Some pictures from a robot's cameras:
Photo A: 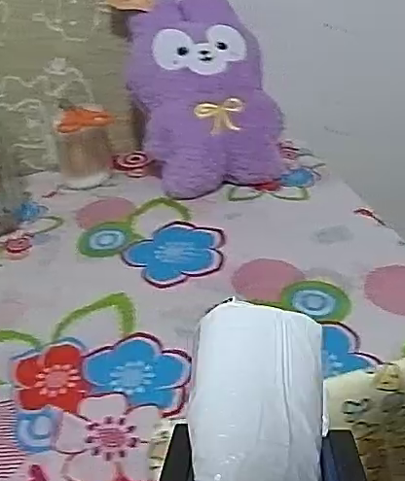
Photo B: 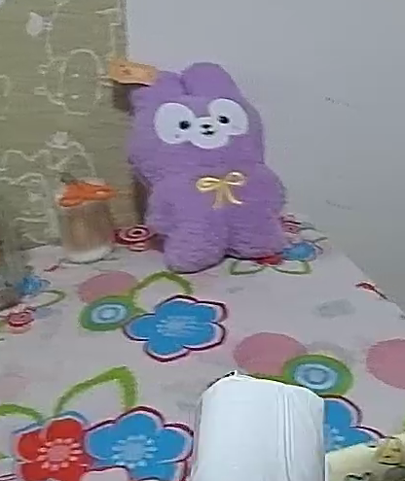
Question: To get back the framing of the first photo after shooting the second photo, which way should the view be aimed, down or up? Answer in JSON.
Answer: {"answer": "down"}

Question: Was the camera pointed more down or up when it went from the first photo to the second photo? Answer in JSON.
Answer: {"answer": "up"}

